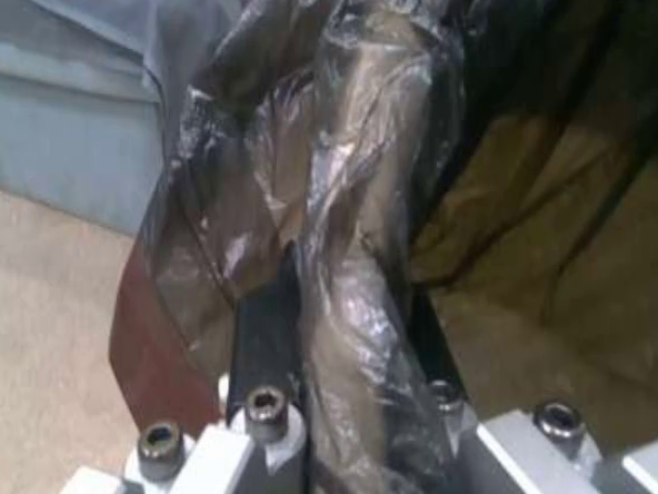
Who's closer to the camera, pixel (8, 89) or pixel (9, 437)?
pixel (9, 437)
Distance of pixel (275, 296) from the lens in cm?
12.6
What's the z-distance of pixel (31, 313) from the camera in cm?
68.1
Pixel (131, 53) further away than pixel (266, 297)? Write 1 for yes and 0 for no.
1
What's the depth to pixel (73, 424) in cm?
57.4
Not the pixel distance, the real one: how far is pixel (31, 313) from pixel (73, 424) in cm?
17.5
